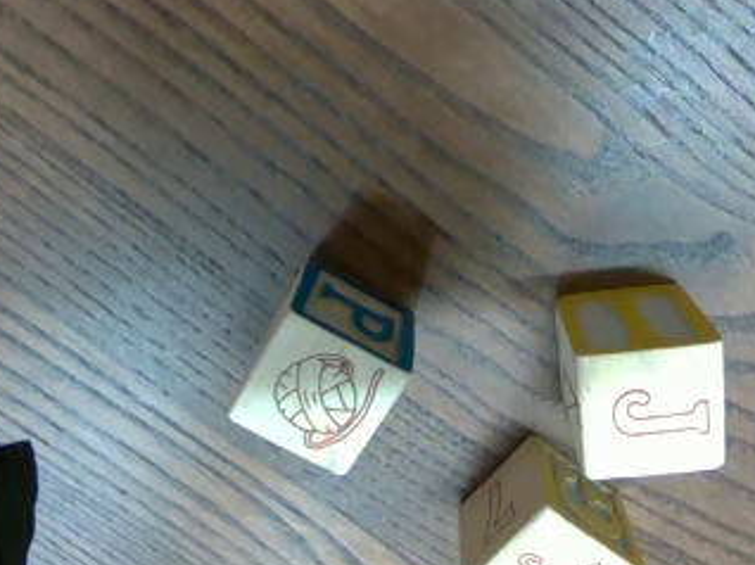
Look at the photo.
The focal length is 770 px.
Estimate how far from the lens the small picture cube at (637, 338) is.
0.161 m
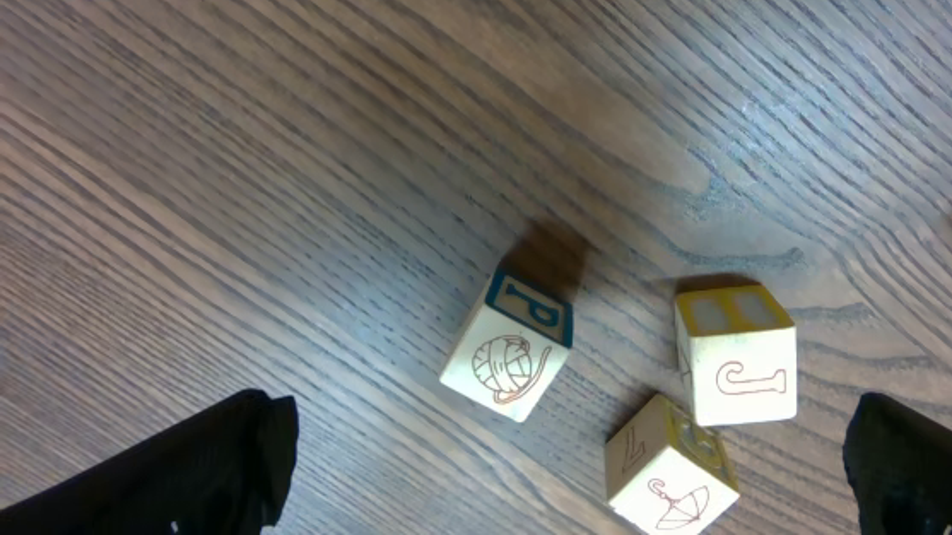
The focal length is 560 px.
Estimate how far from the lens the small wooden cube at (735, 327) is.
0.160 m
